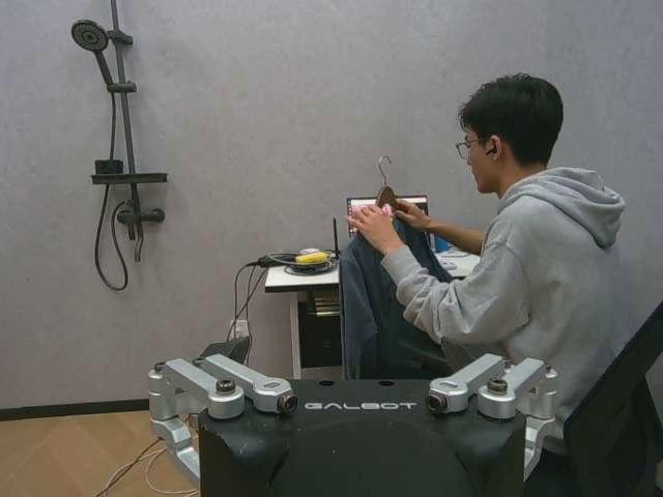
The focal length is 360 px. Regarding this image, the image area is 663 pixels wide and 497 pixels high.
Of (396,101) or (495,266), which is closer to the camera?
(495,266)

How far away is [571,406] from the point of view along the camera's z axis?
69.7 cm

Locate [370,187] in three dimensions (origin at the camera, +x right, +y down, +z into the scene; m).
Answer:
(0.181, -0.262, 1.553)

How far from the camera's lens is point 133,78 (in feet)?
4.677

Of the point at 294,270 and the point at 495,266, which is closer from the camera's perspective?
the point at 495,266

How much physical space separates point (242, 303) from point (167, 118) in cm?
84.3

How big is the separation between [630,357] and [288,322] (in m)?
1.238

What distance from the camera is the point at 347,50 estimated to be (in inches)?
57.61

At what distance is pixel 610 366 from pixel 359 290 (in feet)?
1.668

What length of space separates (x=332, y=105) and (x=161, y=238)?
92.5cm

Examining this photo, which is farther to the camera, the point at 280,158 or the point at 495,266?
the point at 280,158

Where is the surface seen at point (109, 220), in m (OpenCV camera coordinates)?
(-0.927, -0.119, 1.495)

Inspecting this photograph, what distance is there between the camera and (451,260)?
1.370m

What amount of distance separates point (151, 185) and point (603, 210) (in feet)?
4.985

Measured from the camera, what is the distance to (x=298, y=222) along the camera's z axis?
5.104 ft

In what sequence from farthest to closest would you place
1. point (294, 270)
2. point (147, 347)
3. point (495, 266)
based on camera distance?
point (147, 347) → point (294, 270) → point (495, 266)

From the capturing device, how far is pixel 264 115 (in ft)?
4.855

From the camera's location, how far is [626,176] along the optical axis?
46.88 inches

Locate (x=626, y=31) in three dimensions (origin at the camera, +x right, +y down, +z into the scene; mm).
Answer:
(991, -723, 1193)

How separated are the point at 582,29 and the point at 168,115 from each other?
5.417ft

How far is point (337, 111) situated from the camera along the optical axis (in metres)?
1.497

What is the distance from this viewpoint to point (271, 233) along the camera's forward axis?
1.554m

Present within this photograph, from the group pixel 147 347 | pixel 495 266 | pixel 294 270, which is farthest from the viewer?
pixel 147 347
